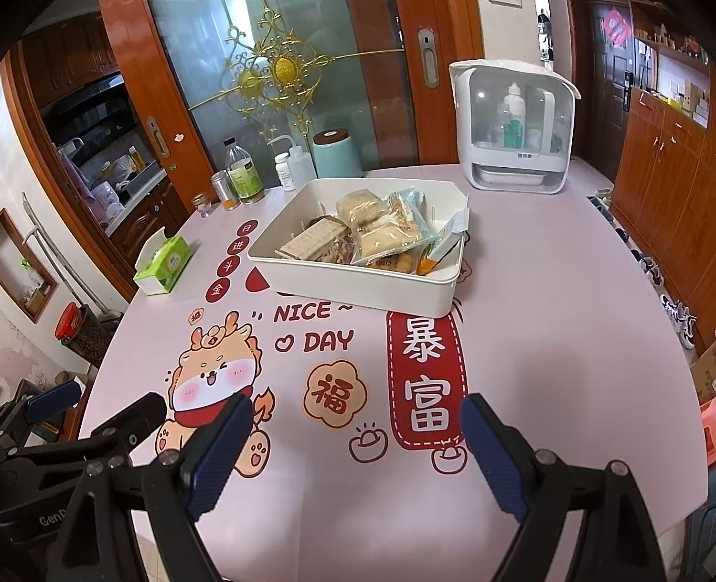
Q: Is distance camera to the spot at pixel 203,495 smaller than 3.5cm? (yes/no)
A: no
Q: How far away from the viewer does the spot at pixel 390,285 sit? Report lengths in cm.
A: 35.8cm
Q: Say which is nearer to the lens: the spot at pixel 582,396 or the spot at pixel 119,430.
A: the spot at pixel 119,430
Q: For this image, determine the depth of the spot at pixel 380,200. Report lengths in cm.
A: 43.5cm
